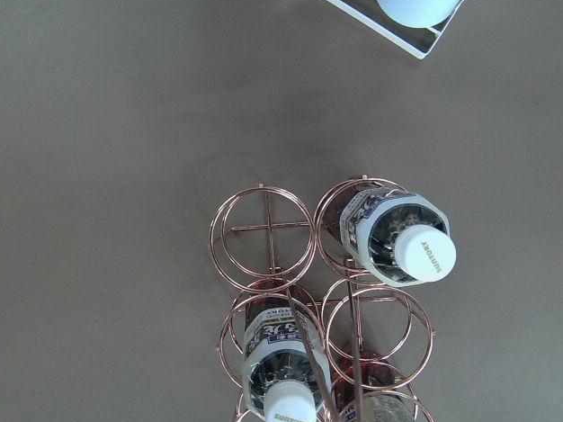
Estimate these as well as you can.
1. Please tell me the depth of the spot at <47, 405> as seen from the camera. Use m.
About 0.475 metres.
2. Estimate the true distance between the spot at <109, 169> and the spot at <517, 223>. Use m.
About 0.445 metres.
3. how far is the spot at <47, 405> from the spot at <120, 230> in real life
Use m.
About 0.221 metres.
